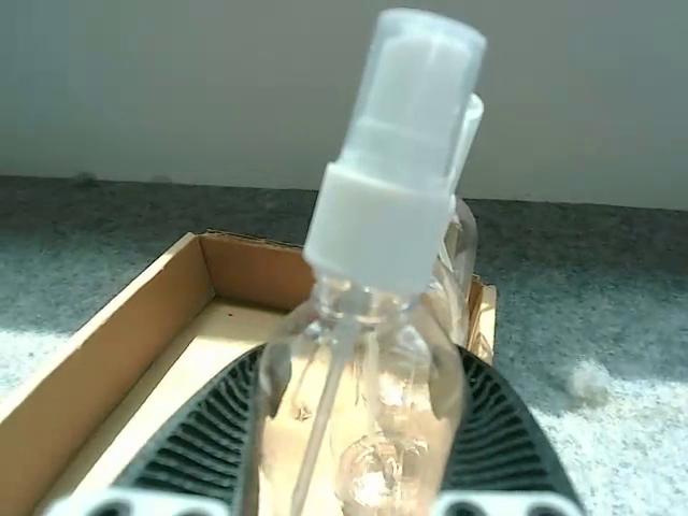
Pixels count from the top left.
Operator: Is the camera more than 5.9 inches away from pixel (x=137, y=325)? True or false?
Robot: True.
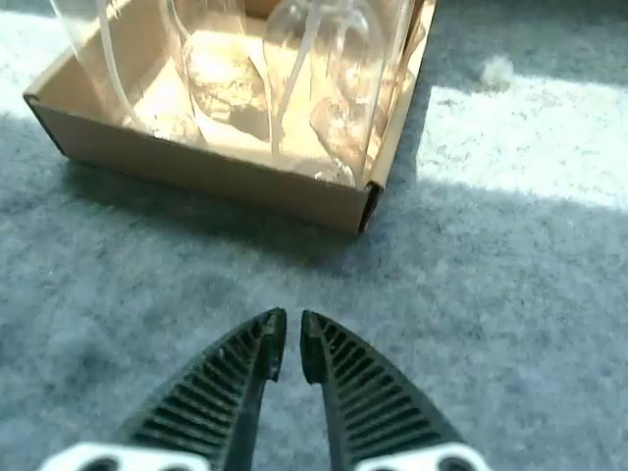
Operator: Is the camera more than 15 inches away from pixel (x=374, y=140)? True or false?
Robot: False.
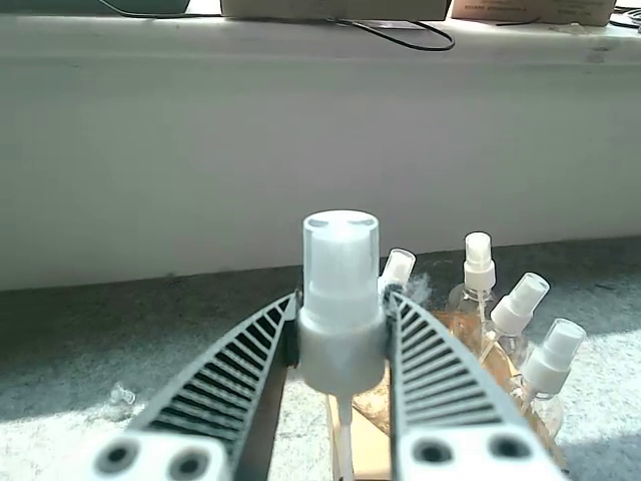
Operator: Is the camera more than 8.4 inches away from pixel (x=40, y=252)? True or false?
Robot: True.
